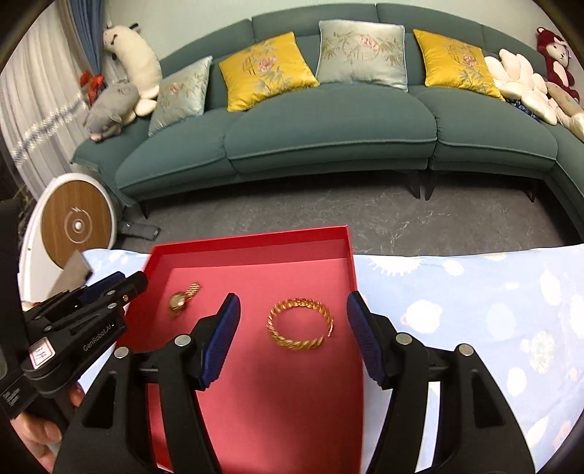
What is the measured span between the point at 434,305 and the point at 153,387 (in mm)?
302

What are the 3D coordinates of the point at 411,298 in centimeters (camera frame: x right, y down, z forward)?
(11.4, 5.9, 18.7)

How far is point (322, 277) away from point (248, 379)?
4.91 inches

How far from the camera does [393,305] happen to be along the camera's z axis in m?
0.188

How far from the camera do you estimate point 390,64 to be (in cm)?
67.0

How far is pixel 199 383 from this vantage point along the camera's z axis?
0.060 meters

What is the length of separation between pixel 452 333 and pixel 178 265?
0.324 meters

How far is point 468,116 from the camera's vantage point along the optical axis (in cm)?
48.3

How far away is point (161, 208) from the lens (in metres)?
1.187

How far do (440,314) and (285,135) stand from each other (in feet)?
2.037

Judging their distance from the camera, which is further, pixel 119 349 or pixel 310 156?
pixel 310 156

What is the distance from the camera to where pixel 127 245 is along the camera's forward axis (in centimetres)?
101.8

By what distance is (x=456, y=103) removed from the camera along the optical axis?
521mm

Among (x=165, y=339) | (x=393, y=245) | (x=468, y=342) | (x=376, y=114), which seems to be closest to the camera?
(x=468, y=342)

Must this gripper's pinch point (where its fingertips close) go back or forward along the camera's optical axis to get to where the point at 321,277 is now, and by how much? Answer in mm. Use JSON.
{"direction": "forward", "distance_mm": 97}

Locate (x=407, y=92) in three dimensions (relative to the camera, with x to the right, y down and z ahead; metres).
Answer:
(0.477, -0.595, 0.699)

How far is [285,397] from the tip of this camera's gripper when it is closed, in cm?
10.2

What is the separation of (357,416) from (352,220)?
0.719m

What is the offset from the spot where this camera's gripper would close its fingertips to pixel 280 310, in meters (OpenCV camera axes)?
(-0.013, 0.036, 0.082)

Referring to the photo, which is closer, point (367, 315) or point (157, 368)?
point (157, 368)

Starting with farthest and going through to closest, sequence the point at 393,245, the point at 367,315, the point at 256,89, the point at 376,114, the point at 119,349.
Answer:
the point at 256,89 → the point at 393,245 → the point at 376,114 → the point at 367,315 → the point at 119,349

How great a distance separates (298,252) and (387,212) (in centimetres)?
66.1

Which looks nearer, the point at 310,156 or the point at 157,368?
the point at 157,368

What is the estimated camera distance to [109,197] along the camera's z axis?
88.7 cm

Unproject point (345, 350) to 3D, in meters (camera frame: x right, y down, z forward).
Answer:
(0.045, 0.098, 0.171)

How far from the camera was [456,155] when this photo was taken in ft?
1.779

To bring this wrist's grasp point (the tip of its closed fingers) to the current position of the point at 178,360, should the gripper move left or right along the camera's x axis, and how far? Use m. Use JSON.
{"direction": "left", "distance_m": 0.041}
